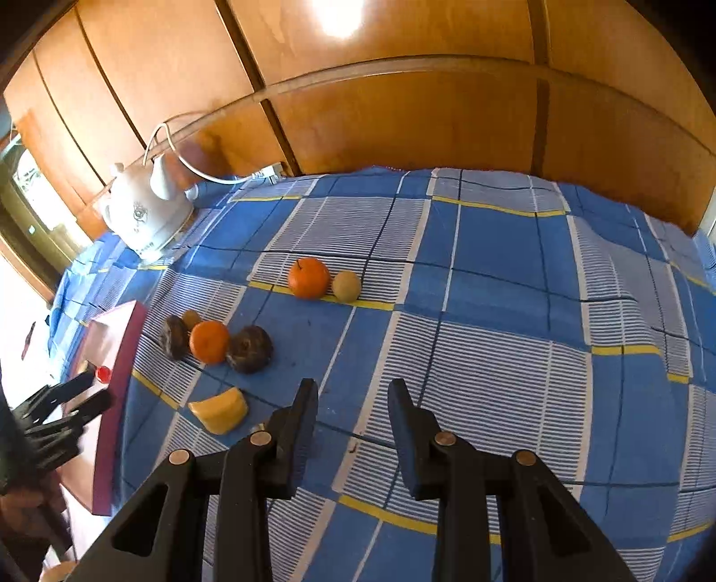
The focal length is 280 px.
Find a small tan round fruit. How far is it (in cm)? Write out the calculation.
Position in the image: (347, 284)
Endpoints: (346, 270), (346, 302)
Span in the image = 302 - 270 = 32 px
True span ≈ 2.9 cm
Depth = focal length * true span / span in the image = 280 * 2.9 / 32 = 25.4 cm
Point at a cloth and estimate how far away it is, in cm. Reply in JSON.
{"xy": [545, 316], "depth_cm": 19.0}
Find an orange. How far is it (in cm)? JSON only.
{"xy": [210, 336], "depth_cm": 22.7}
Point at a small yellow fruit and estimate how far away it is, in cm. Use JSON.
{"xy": [219, 413], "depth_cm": 19.0}
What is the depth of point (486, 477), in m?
0.062
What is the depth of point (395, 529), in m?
0.137
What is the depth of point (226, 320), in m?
0.276
